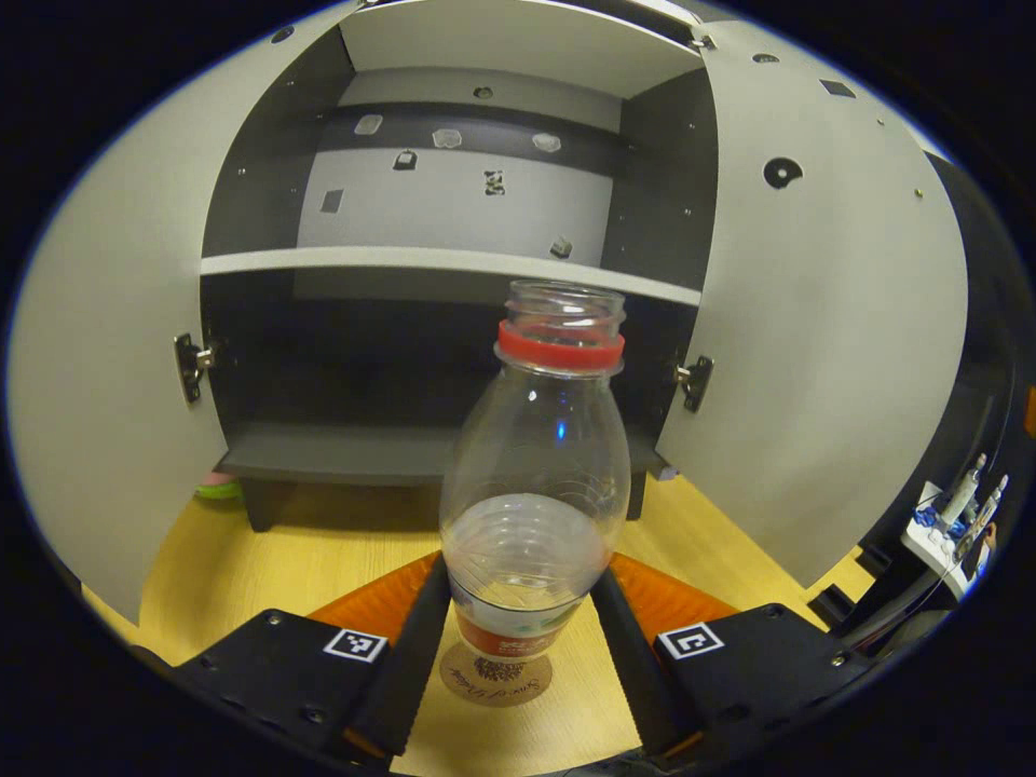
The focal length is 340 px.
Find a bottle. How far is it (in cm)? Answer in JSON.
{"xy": [539, 476], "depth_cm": 9.4}
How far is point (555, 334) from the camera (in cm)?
8.4
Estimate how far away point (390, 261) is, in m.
0.218
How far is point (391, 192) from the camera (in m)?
0.400
